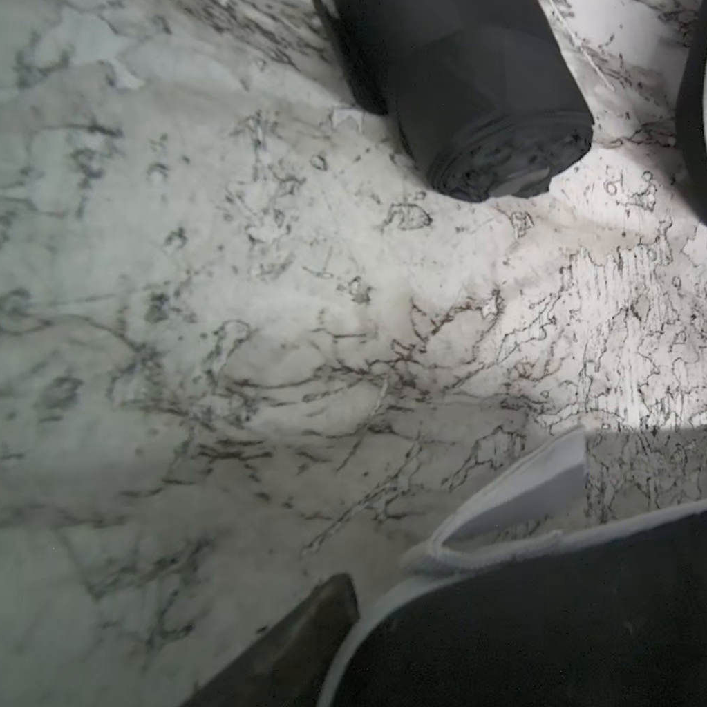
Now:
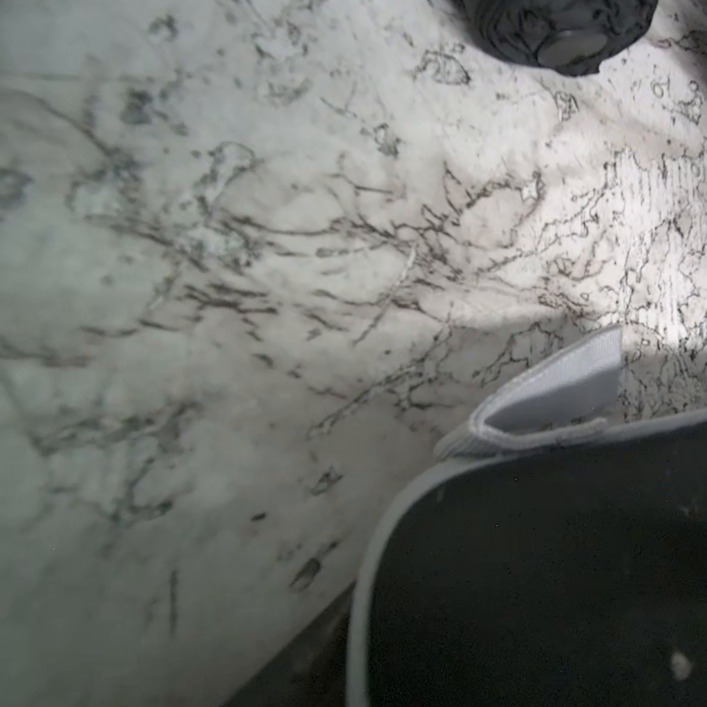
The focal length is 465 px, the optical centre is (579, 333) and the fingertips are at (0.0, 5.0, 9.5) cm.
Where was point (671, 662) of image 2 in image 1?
out of view
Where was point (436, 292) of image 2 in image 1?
[406, 414]
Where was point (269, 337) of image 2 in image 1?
[266, 477]
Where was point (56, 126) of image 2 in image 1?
[98, 336]
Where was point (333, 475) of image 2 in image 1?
[322, 587]
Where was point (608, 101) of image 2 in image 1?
[562, 210]
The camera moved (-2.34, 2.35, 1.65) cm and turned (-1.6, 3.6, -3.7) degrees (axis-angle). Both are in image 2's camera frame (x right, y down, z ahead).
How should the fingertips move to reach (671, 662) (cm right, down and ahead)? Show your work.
In image 1: out of view, so can't triangulate
Depth ≈ 7.5 cm
Right of the camera ≈ 1.5 cm
Down from the camera ≈ 5.0 cm
From the fingertips = (right, down, depth) − fingertips = (1.5, 5.0, 7.5) − (0.0, 5.0, 9.5) = (1.5, 0.0, -2.0) cm
Between the fingers? yes
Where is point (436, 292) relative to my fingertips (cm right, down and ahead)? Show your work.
In image 1: (406, 414)
Lens distortion: small
Corrected for the turn = (406, 414) rotated by (1.6, -3.6, 3.7) degrees = (368, 390)
Parallax in y = 390 − 292 = 98 px
Pixels from centre = 390 − 333 = 57 px
Depth = (focal length × move down − pixels from centre × move ahead) / parallax = (465 × 2.35 − 57 × 1.65) / 98 = (1092.75 − 94.05) / 98 = 998.7 / 98 = 10.2 cm
Right of the camera = (x − centre x) × depth / focal length = (436 − 579) × 10.2 / 465 = -3.1 cm
Down from the camera = (y − centre y) × depth / focal length = (292 − 333) × 10.2 / 465 = -0.9 cm
From the fingertips = (right, down, depth) − fingertips = (-3.1, -0.9, 10.2) − (0.0, 5.0, 9.5) = (-3.1, -5.9, 0.7) cm
Between the fingers? no
